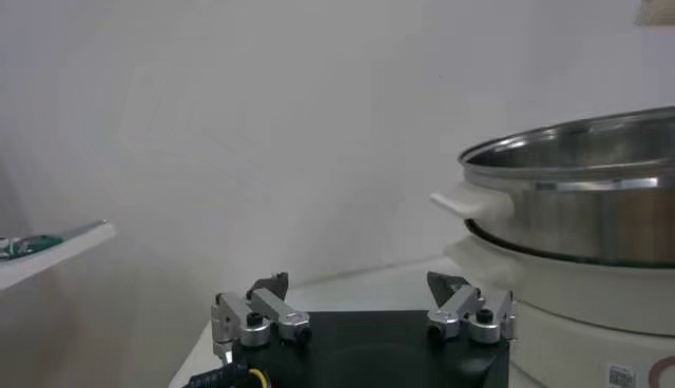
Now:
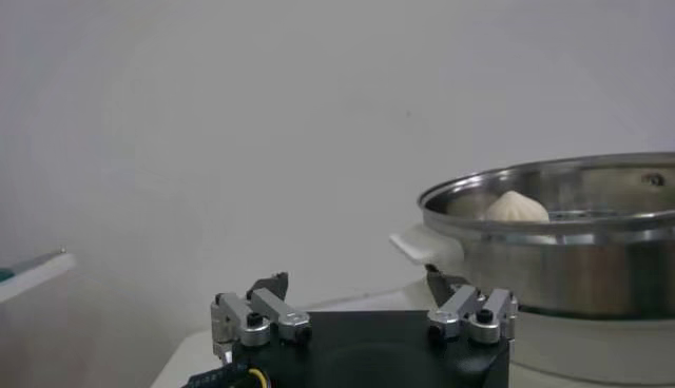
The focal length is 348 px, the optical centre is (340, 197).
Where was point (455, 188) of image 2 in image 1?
[497, 147]
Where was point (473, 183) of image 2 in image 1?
[515, 143]
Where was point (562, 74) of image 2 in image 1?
[608, 27]
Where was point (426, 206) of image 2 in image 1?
[468, 161]
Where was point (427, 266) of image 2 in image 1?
[467, 222]
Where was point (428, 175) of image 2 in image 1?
[461, 140]
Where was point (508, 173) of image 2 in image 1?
[553, 132]
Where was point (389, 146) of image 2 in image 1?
[421, 110]
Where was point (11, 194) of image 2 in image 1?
[56, 167]
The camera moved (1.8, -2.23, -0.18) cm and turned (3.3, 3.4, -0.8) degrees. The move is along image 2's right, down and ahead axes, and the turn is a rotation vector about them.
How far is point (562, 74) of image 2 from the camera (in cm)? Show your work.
Match in image 1: (608, 27)
Lens distortion: small
With the camera's turn undone = (608, 27) rotated by (-3.3, -3.4, 0.8) degrees = (572, 61)
Parallax in y = 61 - 74 = -13 px
Pixels from centre = 61 - 197 = -136 px
Depth = (focal length × move down - pixels from centre × move ahead) / parallax = (348 × (-2.23) - (-136) × (-0.18)) / (-13) = (-776.04 - 24.48) / (-13) = -800.52 / (-13) = 61.6 cm
